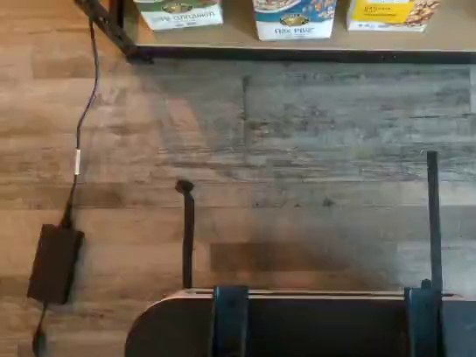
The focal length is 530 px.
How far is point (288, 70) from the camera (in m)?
0.992
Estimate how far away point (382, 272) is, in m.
0.982
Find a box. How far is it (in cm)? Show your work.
Pixel: (283, 19)
Edges: (255, 20), (332, 20)
Apparent size = 332 − 255 = 77 px
Physical size ≈ 12.2 cm
Depth = focal length × physical size ÷ apparent size = 530 × 12.2 ÷ 77 = 84.0 cm
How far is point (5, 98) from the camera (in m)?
1.005
